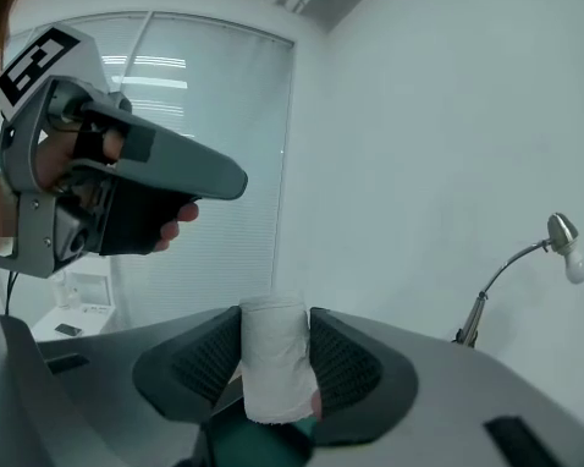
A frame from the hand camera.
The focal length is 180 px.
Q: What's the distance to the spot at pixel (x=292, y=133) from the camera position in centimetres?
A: 113.7 cm
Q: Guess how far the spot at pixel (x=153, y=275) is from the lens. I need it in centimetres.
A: 90.1 cm
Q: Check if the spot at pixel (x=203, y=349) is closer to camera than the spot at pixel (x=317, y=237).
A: yep
